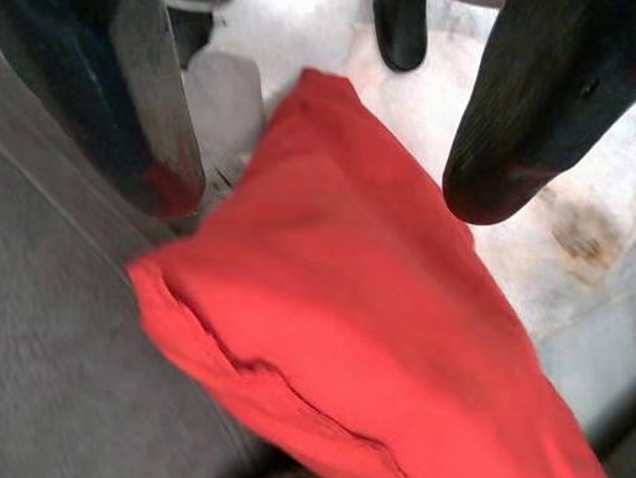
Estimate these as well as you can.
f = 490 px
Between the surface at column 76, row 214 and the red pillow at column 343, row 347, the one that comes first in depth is the red pillow at column 343, row 347.
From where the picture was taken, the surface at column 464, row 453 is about 0.187 meters away.
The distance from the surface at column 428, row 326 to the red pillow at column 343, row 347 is 0.050 meters.
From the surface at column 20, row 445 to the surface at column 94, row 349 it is 0.047 meters.
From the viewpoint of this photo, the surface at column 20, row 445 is 0.209 meters away.
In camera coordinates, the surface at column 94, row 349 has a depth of 0.230 meters.
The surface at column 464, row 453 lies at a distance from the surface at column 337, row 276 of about 0.083 meters.
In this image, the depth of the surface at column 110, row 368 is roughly 0.233 meters.
